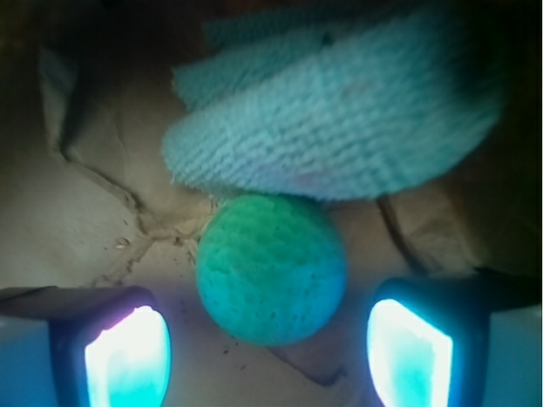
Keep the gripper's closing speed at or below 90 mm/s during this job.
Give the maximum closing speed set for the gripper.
90 mm/s
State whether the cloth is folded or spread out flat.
Folded
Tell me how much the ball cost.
The ball's price can't be told from the photo.
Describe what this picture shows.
A dimpled green-blue ball sits next to a teal cloth on a creased brown paper-like surface, with two brightly lit gripper fingers at the lower edges.
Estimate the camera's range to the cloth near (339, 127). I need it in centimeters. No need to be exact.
4 cm.
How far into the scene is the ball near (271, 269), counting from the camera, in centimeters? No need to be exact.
6 cm.
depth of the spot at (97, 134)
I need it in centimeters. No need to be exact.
9 cm.
